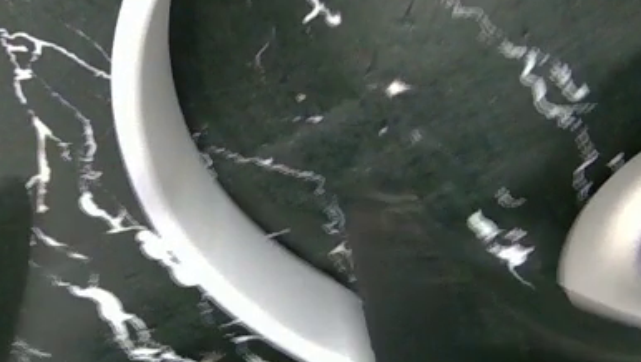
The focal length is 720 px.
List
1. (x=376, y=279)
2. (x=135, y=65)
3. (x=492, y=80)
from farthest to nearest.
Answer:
(x=492, y=80)
(x=135, y=65)
(x=376, y=279)

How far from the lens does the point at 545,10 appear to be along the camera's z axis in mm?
206

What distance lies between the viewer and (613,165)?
0.769 feet

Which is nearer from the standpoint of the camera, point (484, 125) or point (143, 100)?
point (143, 100)

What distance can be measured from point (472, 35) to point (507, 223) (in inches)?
2.64

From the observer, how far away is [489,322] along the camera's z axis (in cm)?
8.2

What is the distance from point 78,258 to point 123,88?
9.8 cm

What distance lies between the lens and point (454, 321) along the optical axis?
9.0 centimetres

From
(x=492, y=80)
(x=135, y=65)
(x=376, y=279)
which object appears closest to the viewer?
(x=376, y=279)

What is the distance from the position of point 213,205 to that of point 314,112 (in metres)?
0.044

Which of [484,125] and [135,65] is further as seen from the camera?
[484,125]

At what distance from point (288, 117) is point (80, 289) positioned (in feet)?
0.339

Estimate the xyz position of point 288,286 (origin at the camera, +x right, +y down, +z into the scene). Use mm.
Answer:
(-11, 34, 240)

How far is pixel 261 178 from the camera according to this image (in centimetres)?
23.2

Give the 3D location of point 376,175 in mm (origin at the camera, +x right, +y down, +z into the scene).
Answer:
(16, -2, 233)

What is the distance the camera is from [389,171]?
233 millimetres

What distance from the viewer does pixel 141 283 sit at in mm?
255

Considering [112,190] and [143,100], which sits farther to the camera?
[112,190]

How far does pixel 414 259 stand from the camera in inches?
4.16

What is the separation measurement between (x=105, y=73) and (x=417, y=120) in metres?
0.095

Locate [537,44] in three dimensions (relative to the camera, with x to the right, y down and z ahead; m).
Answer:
(0.060, -0.039, 0.211)

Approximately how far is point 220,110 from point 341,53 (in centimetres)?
4.0

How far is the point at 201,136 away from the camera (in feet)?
0.732
